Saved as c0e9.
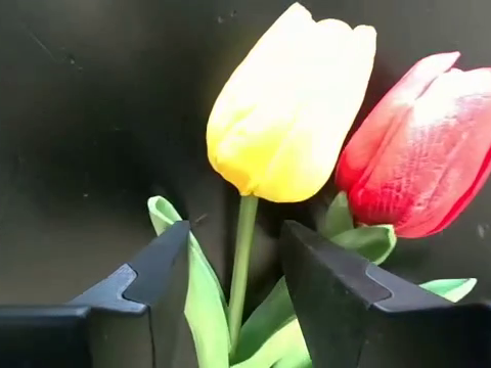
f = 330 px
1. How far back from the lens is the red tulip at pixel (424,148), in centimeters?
7.9 centimeters
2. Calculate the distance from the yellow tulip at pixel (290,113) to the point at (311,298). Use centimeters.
4.6 centimeters
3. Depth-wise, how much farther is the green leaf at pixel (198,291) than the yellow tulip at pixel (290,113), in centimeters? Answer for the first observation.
3.1 centimeters
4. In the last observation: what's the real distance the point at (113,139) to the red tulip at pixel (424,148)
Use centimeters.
8.0 centimeters
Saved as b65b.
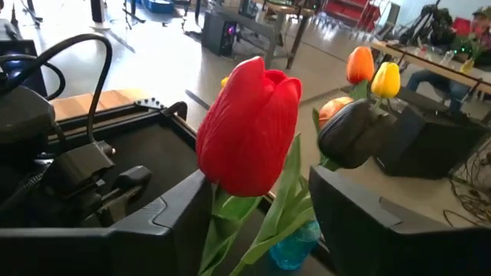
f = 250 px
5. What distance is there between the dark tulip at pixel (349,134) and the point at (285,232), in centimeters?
9.0 centimeters
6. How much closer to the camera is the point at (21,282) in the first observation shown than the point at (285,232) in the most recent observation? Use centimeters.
8.6 centimeters
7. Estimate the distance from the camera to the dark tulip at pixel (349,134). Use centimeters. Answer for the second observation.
14.7 centimeters
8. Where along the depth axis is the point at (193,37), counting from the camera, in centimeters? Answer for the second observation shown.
375.5 centimeters
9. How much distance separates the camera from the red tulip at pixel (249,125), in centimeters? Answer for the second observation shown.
9.0 centimeters
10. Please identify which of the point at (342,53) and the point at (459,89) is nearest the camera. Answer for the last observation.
the point at (459,89)
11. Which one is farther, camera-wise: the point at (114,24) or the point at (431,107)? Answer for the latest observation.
the point at (114,24)
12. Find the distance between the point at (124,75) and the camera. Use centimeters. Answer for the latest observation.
244.8 centimeters
